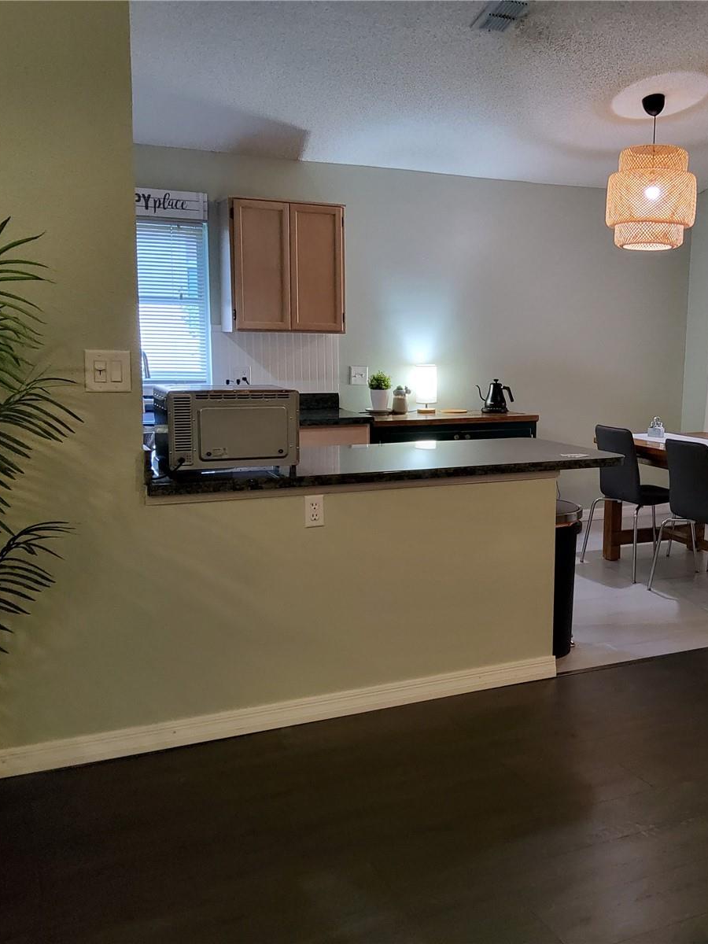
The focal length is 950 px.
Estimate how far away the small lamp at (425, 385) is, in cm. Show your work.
Edge pixels: (425, 363), (424, 411)
Physical size: about 31.4 cm
Size in pixels = sqrt((425 - 424)^2 + (411 - 363)^2) = 48 px
Distance from the camera = focal length * physical size / size in pixels = 950 * 31.4 / 48 = 621.5 cm
